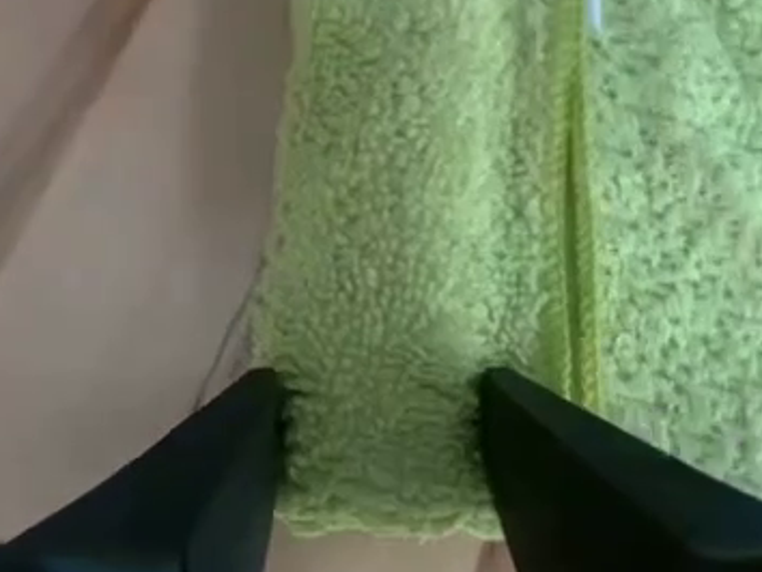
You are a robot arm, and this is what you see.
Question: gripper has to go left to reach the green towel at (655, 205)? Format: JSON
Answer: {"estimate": false}

